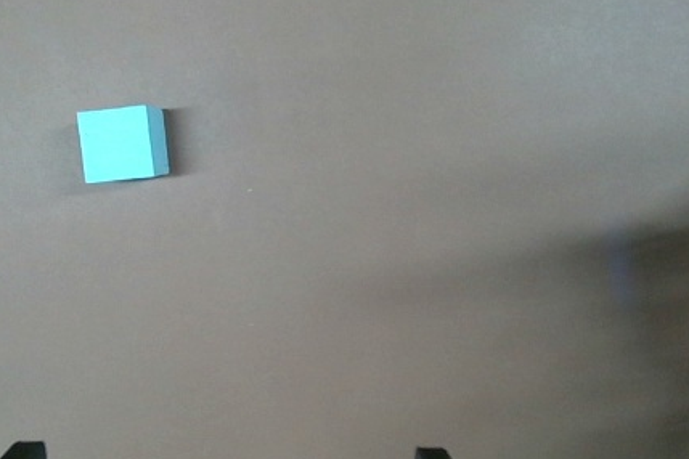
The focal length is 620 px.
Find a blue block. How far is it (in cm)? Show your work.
Location: (126, 137)
Opposite edges: (119, 107), (127, 179)
Size in pixels = sqrt((127 - 119)^2 + (179 - 107)^2) = 72 px
Physical size: about 5.9 cm
Distance = focal length * physical size / size in pixels = 620 * 5.9 / 72 = 50.8 cm
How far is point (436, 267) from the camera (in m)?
0.572
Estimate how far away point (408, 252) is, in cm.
57.1
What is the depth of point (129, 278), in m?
0.591
